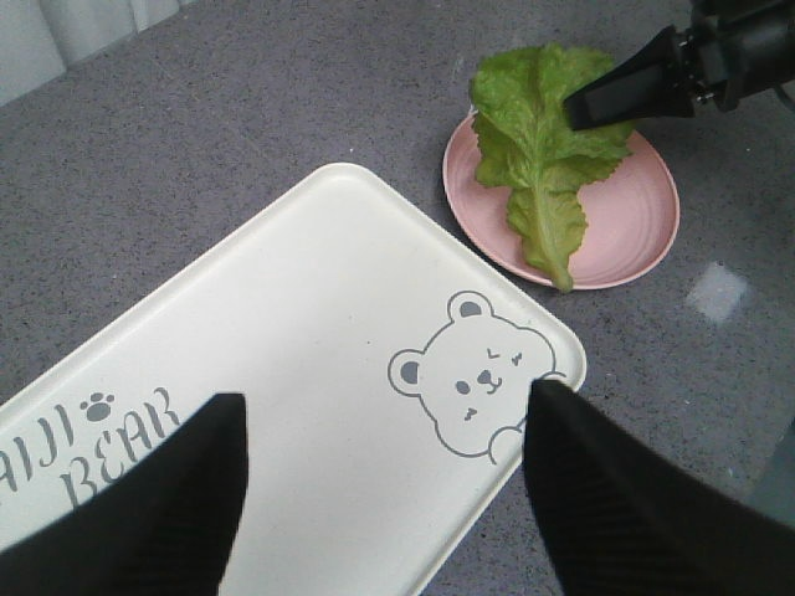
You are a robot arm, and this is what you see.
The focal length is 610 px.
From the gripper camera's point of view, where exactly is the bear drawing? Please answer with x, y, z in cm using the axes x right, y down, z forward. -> (6.2, 7.6, 44.2)
